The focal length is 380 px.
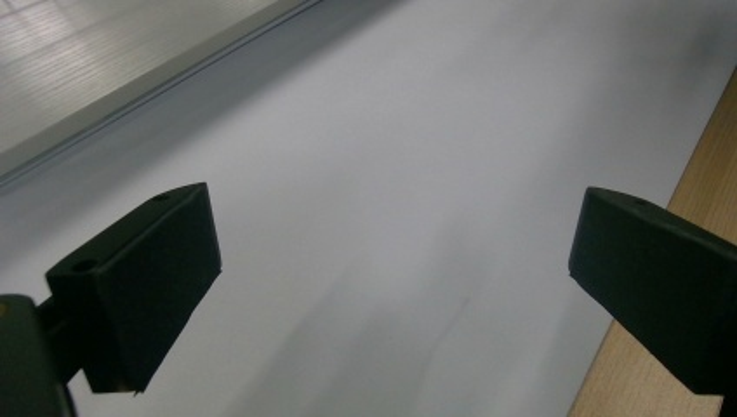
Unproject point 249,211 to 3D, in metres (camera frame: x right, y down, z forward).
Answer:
(-0.052, 0.001, 0.165)

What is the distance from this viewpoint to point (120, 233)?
7.0cm

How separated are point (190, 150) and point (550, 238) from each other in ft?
0.56

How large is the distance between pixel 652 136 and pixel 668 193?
38 mm

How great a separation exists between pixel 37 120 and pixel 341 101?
14.5 centimetres

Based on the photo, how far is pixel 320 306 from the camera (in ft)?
0.46

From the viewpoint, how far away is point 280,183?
174 mm

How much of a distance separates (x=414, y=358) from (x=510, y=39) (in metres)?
0.21

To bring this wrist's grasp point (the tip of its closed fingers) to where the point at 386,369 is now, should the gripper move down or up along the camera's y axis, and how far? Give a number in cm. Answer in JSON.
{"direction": "down", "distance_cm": 5.2}

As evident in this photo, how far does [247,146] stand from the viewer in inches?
7.34

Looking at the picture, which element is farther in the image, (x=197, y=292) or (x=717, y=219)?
(x=717, y=219)

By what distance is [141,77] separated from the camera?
194mm

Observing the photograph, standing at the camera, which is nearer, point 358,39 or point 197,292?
point 197,292

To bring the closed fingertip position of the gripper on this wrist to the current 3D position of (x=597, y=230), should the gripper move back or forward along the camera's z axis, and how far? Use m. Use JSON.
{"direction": "back", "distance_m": 0.026}

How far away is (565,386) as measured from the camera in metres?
0.12

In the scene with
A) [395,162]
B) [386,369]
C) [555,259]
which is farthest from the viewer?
[395,162]

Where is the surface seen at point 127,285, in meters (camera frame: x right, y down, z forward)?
(-0.041, 0.013, 0.064)

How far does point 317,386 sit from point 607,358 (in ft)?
0.36

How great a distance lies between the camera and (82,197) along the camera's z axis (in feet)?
0.55

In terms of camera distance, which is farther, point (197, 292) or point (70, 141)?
point (70, 141)

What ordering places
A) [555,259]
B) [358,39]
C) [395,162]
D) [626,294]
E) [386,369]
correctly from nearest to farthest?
[626,294], [386,369], [555,259], [395,162], [358,39]

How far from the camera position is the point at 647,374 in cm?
14.2

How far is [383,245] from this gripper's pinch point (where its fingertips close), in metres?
0.05

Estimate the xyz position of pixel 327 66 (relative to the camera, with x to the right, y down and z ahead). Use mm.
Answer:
(-24, -84, 224)

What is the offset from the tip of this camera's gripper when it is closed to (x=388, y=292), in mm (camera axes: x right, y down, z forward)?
(-2, 30, 31)

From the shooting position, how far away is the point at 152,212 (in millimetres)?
77

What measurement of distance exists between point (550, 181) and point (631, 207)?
10.2 cm
